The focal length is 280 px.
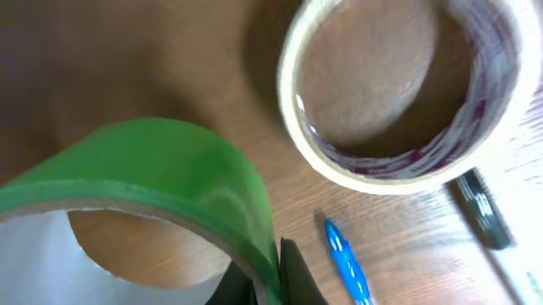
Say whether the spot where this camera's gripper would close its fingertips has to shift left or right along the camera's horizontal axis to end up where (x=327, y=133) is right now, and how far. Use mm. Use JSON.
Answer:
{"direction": "right", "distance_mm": 29}

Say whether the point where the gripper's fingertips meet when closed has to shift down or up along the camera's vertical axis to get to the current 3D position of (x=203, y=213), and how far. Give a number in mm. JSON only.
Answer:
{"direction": "up", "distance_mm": 21}

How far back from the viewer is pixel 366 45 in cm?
12.0

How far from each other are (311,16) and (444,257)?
15.0cm

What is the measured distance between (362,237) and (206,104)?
0.369 ft

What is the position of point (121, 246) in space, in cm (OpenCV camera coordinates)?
(-9.4, 6.0, 17.4)

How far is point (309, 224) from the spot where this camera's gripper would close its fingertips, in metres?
0.066

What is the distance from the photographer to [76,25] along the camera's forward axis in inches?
5.02

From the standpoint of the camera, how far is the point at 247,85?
131mm

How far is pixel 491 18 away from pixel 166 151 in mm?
122

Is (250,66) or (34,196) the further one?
(250,66)

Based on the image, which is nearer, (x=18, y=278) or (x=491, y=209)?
(x=18, y=278)

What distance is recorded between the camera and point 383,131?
0.436ft

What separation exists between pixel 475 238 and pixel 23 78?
0.254 meters

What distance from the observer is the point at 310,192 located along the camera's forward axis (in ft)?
0.487

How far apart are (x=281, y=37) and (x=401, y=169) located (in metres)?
0.080

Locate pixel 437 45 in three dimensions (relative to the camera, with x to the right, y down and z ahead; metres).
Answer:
(0.072, -0.046, 0.117)

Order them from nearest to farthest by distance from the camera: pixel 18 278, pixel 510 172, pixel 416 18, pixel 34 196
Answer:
pixel 34 196, pixel 18 278, pixel 416 18, pixel 510 172

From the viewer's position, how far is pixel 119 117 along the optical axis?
5.60 inches

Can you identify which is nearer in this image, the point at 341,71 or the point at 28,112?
the point at 341,71

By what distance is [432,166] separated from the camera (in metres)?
0.116

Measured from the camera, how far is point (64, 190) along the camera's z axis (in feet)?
0.192

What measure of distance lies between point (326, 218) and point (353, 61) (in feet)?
0.274

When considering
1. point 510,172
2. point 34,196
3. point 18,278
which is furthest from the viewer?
point 510,172

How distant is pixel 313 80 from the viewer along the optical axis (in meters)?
0.127

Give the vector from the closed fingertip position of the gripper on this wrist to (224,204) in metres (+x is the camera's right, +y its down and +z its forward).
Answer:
(-0.011, -0.021, -0.023)

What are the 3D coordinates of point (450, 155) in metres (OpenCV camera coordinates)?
(0.076, 0.002, 0.114)
